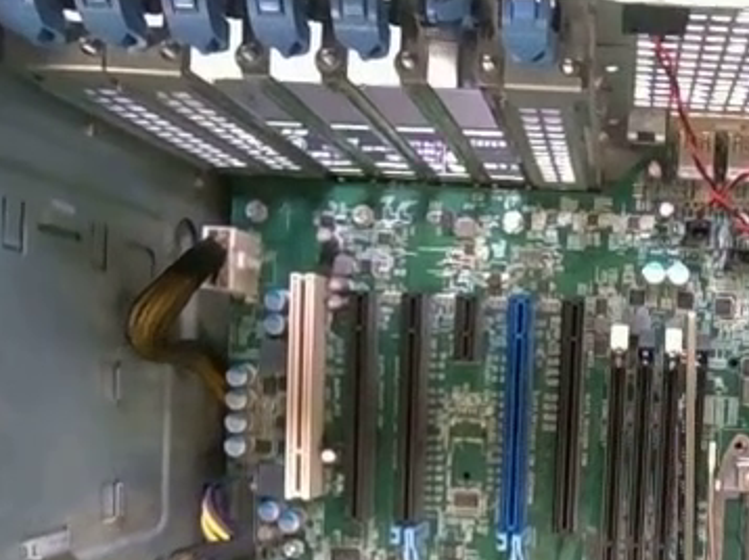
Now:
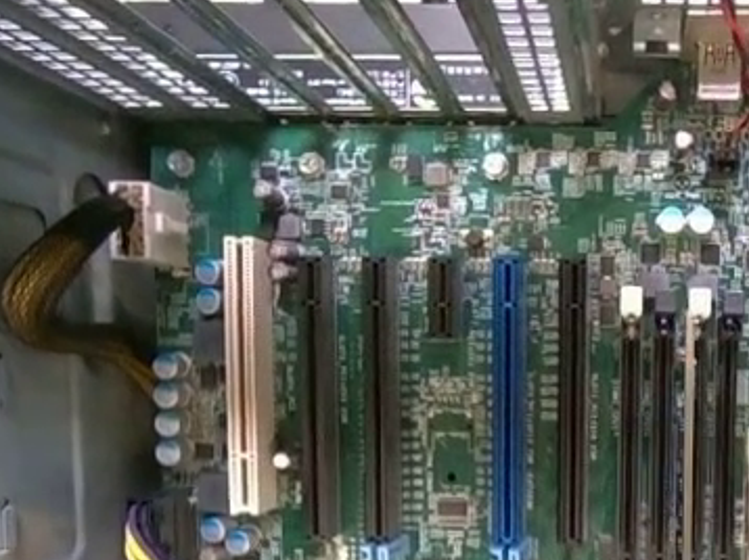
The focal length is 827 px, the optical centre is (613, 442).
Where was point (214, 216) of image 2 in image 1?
[280, 254]
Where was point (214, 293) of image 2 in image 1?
[279, 318]
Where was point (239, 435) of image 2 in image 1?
[296, 434]
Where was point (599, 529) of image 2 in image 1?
[587, 522]
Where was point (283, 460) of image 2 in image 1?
[330, 456]
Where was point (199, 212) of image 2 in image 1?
[269, 250]
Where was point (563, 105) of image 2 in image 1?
[570, 177]
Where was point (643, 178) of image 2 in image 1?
[633, 237]
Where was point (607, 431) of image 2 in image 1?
[596, 442]
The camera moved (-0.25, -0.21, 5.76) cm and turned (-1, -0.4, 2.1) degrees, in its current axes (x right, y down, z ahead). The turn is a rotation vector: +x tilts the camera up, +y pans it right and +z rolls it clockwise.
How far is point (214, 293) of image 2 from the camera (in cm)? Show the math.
Match in image 1: (279, 318)
Lens distortion: small
With the camera's turn undone = (279, 318) rotated by (1, 0.4, -2.1) degrees = (280, 316)
Disparity in x = 280 - 214 = 66 px
Pixels from centre = 280 - 613 = -333 px
Depth = (focal length * move right - pixels from centre * move ahead) / disparity = (827 * (-0.25) - (-333) * 5.76) / 66 = (-206.75 - (-1918.08)) / 66 = 1711.33 / 66 = 25.9 cm
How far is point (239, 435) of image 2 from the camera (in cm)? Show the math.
Match in image 1: (296, 434)
Lens distortion: small
With the camera's turn undone = (296, 434) rotated by (1, 0.4, -2.1) degrees = (302, 431)
Disparity in x = 302 - 239 = 63 px
Pixels from centre = 302 - 613 = -311 px
Depth = (focal length * move right - pixels from centre * move ahead) / disparity = (827 * (-0.25) - (-311) * 5.76) / 63 = (-206.75 - (-1791.36)) / 63 = 1584.61 / 63 = 25.2 cm
